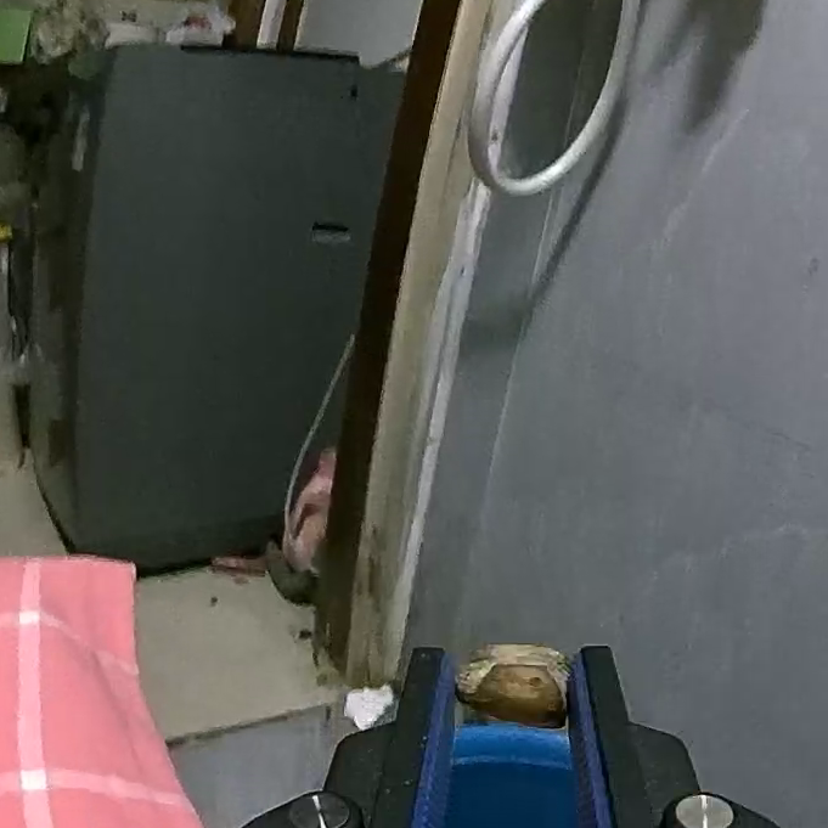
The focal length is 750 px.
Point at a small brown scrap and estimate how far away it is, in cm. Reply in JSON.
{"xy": [510, 681], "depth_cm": 12.0}
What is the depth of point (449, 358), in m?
0.88
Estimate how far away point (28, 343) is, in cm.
132.1
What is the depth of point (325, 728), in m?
0.96
